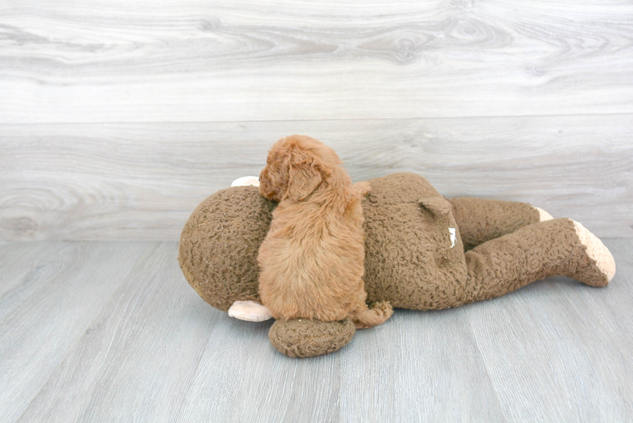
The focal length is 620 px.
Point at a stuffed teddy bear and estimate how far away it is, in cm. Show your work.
Position in the image: (394, 254)
Edge pixels: (181, 260), (604, 247)
Apparent span = sqrt((604 - 181)^2 + (260 - 247)^2) = 423 px
Physical span ≈ 62.1 cm
Distance = focal length * physical span / apparent span = 620 * 62.1 / 423 = 91.0 cm
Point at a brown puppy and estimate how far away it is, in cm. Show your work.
Position in the image: (314, 237)
Edge pixels: (296, 135), (328, 319)
Apparent span = sqrt((328 - 296)^2 + (319 - 135)^2) = 187 px
Physical span ≈ 25.1 cm
Distance = focal length * physical span / apparent span = 620 * 25.1 / 187 = 83.2 cm
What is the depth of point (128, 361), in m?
0.86
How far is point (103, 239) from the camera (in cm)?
123.7
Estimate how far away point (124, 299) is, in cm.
101.5
